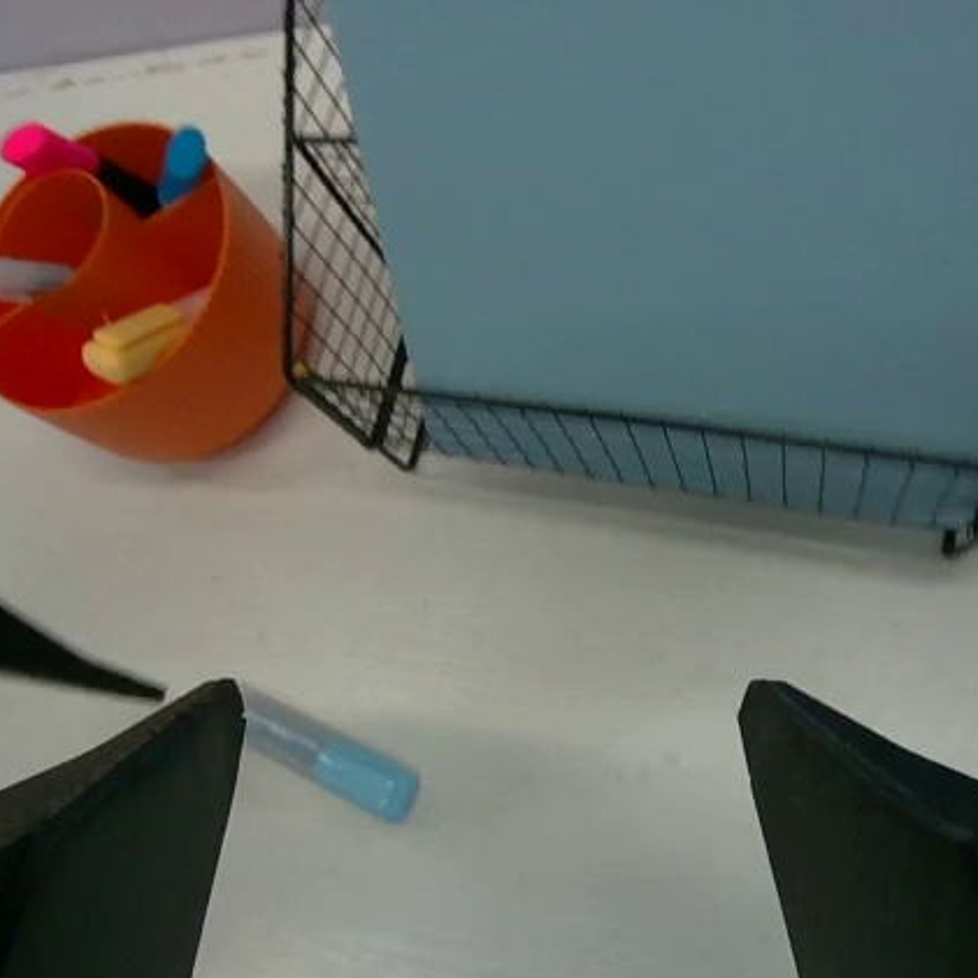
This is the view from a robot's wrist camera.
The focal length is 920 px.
To line up the gripper with the blue marker near (182, 173), which way, left or right, should the gripper be moved in the camera's view? Answer: left
After spinning the image a half circle, would the blue marker near (182, 173) lie right or left of centre? Answer: right
